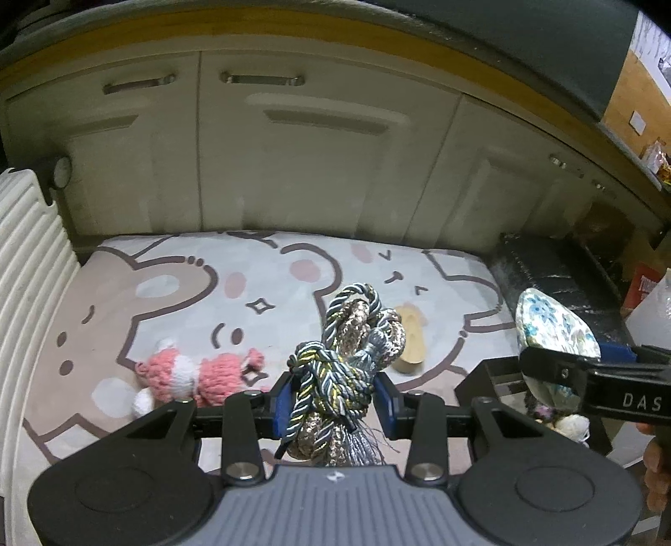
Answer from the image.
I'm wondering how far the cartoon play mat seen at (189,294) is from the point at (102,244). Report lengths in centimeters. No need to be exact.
23 centimetres
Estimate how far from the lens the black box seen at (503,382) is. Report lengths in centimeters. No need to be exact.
39 centimetres
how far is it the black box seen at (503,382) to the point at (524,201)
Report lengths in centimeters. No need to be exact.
35 centimetres
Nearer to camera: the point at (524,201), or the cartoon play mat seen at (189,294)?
The cartoon play mat seen at (189,294)
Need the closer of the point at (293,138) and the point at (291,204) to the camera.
The point at (293,138)
